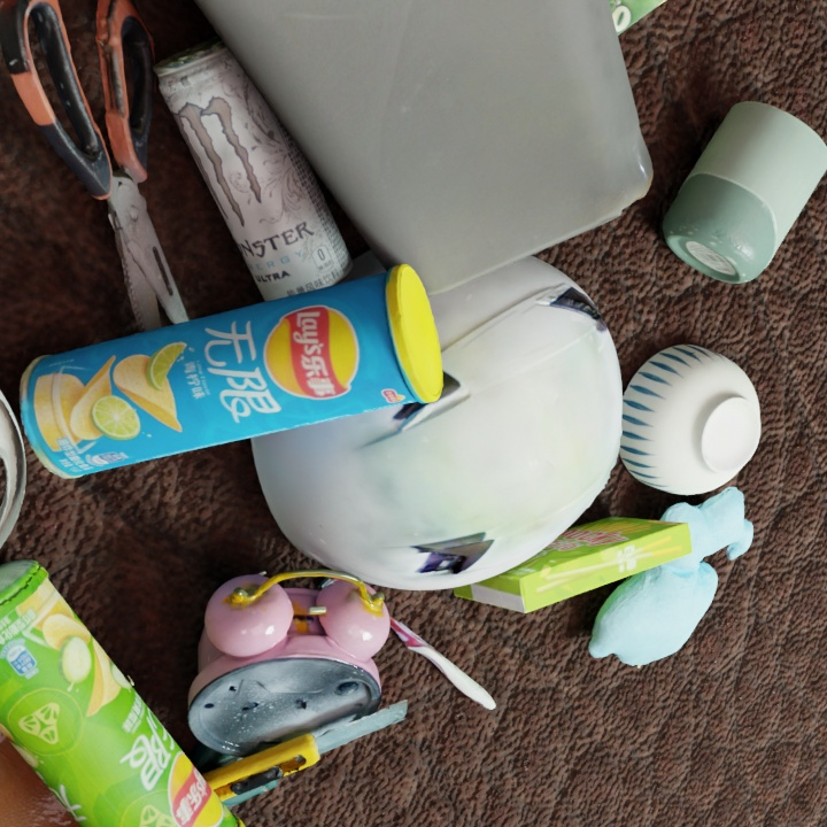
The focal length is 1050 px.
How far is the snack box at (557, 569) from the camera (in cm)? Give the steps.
Edge pixels: (468, 600), (685, 523)
Real span parallel to the image plane: about 16.3 cm
Span in the image = sqrt((685 - 468)^2 + (600 - 523)^2) = 230 px
Distance = focal length * real span / span in the image = 1050 * 16.3 / 230 = 74.4 cm
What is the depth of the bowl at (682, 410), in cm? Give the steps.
Edge pixels: (687, 344), (687, 495)
Real span parallel to the image plane: about 11.5 cm
Span in the image = 495 - 344 = 151 px
Distance = focal length * real span / span in the image = 1050 * 11.5 / 151 = 80.0 cm
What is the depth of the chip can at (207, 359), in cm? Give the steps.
Edge pixels: (20, 417), (436, 329)
Real span parallel to the image plane: about 22.3 cm
Span in the image = sqrt((436 - 20)^2 + (417 - 329)^2) = 425 px
Distance = focal length * real span / span in the image = 1050 * 22.3 / 425 = 55.1 cm
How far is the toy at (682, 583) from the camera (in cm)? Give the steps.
Edge pixels: (736, 488), (621, 661)
Real span parallel to the image plane: about 16.6 cm
Span in the image = sqrt((736 - 621)^2 + (661 - 488)^2) = 208 px
Distance = focal length * real span / span in the image = 1050 * 16.6 / 208 = 83.8 cm
